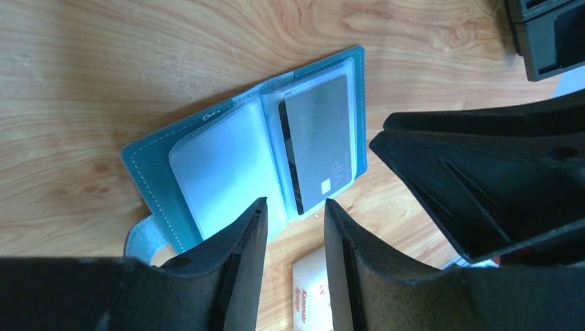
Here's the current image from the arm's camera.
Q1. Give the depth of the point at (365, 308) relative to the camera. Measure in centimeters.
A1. 6.1 centimeters

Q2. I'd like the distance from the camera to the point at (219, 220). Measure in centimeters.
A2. 16.3 centimeters

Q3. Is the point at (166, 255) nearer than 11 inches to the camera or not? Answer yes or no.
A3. yes

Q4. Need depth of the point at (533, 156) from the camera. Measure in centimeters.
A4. 11.8 centimeters

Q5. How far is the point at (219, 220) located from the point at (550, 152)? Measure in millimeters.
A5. 154 millimeters

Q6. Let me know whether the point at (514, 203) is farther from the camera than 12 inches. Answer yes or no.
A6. no

